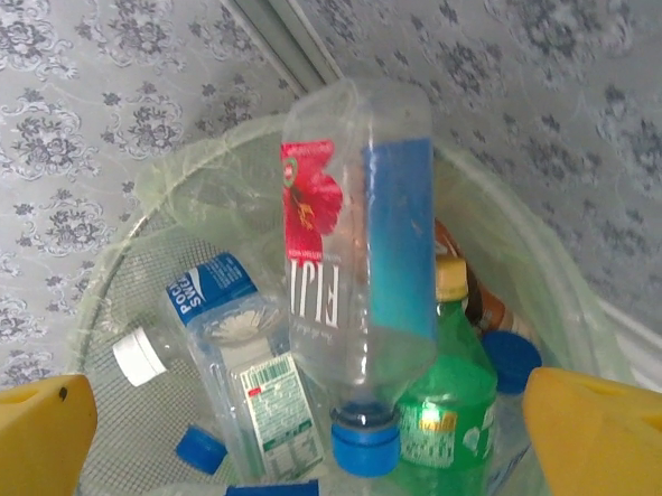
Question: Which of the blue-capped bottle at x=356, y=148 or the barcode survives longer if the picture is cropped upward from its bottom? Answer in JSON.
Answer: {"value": "the blue-capped bottle"}

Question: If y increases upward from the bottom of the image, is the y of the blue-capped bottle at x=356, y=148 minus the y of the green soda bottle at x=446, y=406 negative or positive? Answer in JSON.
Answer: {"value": "positive"}

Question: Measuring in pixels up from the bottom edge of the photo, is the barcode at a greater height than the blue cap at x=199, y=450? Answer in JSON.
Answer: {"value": "yes"}

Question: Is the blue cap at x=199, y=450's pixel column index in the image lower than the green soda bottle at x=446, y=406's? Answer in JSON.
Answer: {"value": "yes"}

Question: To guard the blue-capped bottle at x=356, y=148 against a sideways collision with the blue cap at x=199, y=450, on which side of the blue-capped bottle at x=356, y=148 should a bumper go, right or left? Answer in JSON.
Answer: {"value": "left"}

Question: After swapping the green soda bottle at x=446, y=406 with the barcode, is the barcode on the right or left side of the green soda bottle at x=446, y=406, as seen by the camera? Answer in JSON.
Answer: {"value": "right"}

